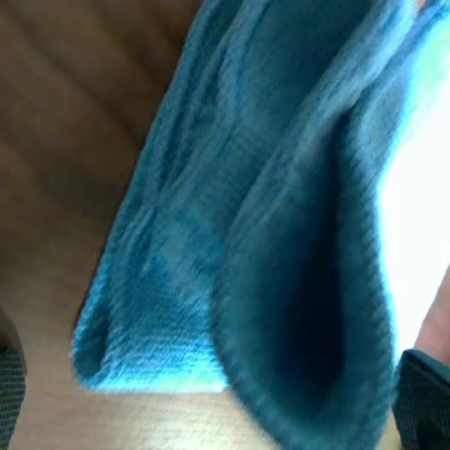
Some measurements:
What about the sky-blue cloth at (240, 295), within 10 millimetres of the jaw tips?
No.

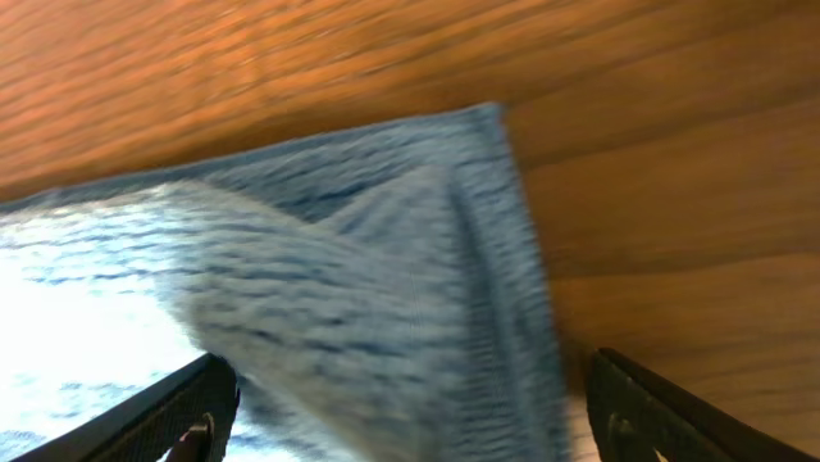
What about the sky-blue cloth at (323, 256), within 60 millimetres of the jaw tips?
Yes.

